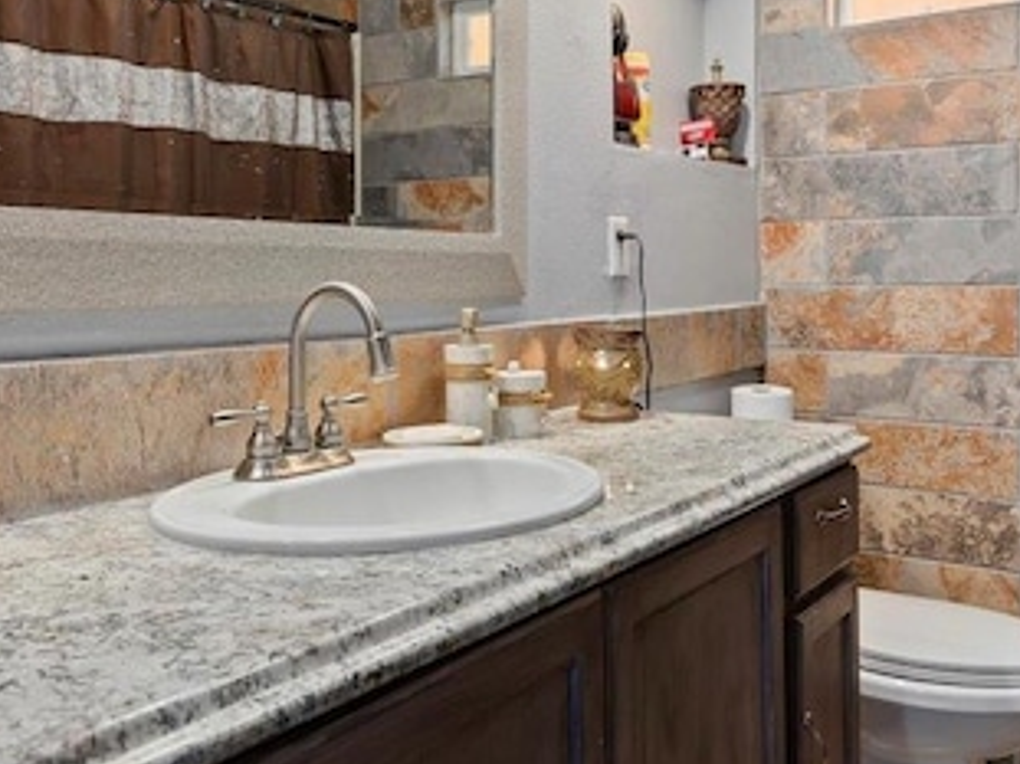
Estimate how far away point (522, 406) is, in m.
1.652
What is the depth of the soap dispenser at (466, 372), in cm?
162.6
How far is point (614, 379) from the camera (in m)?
1.856
